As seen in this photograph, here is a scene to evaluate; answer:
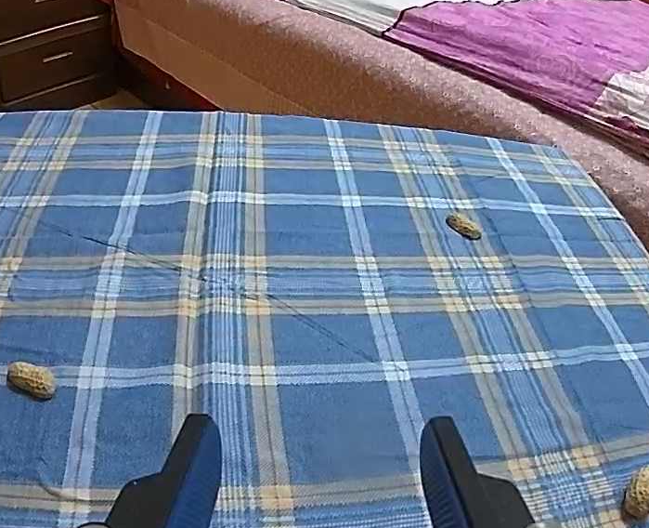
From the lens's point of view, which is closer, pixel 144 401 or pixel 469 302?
pixel 144 401

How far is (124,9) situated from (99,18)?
10.9 cm

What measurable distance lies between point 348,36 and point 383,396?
92.4 cm

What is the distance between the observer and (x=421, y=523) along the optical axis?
222mm

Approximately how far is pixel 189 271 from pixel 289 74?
900 millimetres

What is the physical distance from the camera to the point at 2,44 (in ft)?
4.493

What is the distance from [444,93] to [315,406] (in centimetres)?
76.8

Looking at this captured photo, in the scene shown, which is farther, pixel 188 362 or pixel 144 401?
pixel 188 362

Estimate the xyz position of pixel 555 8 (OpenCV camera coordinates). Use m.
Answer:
(0.629, -0.701, 1.361)

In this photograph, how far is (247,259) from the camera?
0.339 metres

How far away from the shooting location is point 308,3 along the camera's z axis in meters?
1.153

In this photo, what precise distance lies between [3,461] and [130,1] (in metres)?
1.574

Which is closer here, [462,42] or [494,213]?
[494,213]

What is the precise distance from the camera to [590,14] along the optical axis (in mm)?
1381

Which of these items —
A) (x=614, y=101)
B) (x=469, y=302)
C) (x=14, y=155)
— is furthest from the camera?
(x=614, y=101)

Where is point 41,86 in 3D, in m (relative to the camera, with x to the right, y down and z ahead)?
(-0.859, -0.543, 1.527)

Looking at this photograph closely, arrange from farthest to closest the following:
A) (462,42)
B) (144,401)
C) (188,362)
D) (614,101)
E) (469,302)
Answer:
(462,42), (614,101), (469,302), (188,362), (144,401)

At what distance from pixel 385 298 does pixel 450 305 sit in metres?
0.039

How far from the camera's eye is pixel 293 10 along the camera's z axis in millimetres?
1142

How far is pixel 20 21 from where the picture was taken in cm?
138.0

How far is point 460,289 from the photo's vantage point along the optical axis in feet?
1.130

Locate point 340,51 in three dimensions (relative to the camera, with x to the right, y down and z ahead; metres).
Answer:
(0.029, -0.402, 1.032)

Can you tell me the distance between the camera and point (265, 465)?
237 millimetres
